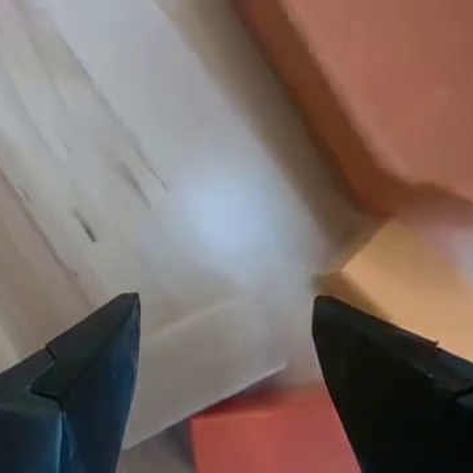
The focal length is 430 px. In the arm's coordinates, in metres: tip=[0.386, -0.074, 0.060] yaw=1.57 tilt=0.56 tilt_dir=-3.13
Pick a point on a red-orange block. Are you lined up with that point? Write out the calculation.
Red-orange block: pixel (275, 431)
Where the gripper would land: (215, 315)
Offset right in the image ≈ 0.019 m
Offset up in the image ≈ -0.039 m
Image right, in the arm's axes = (cos(yaw), sin(yaw)) = (cos(1.57), sin(1.57)) = (0.001, 1.000)
Image up, in the arm's axes = (-sin(yaw), cos(yaw)) = (-1.000, 0.001)
Move = offset right × image right + offset up × image up = 0.019 × (0.001, 1.000) + (-0.039) × (-1.000, 0.001) = (0.039, 0.019) m
Target = tip + move = (0.386, -0.074) + (0.039, 0.019) = (0.425, -0.055) m
Length of the move = √(0.039² + 0.019²) = 0.043 m
Lined up (within 0.02 m)? 0.043 ≥ 0.02, so no
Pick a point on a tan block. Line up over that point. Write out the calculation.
Tan block: pixel (202, 344)
Where the gripper would land: (215, 315)
Offset right in the image ≈ -0.005 m
Offset up in the image ≈ -0.012 m
Image right, in the arm's axes = (cos(yaw), sin(yaw)) = (cos(1.57), sin(1.57)) = (0.001, 1.000)
Image up, in the arm's axes = (-sin(yaw), cos(yaw)) = (-1.000, 0.001)
Move = offset right × image right + offset up × image up = -0.005 × (0.001, 1.000) + (-0.012) × (-1.000, 0.001) = (0.012, -0.005) m
Target = tip + move = (0.386, -0.074) + (0.012, -0.005) = (0.398, -0.079) m
Length of the move = √(0.012² + (-0.005)²) = 0.013 m
Lined up before the move (within 0.02 m)? 0.013 < 0.02, so yes
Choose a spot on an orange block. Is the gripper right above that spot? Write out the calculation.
Orange block: pixel (421, 305)
Where the gripper would land: (215, 315)
Offset right in the image ≈ 0.068 m
Offset up in the image ≈ 0.002 m
Image right, in the arm's axes = (cos(yaw), sin(yaw)) = (cos(1.57), sin(1.57)) = (0.001, 1.000)
Image up, in the arm's axes = (-sin(yaw), cos(yaw)) = (-1.000, 0.001)
Move = offset right × image right + offset up × image up = 0.068 × (0.001, 1.000) + 0.002 × (-1.000, 0.001) = (-0.002, 0.068) m
Target = tip + move = (0.386, -0.074) + (-0.002, 0.068) = (0.384, -0.006) m
Length of the move = √((-0.002)² + 0.068²) = 0.068 m
Lined up (within 0.02 m)? 0.068 ≥ 0.02, so no
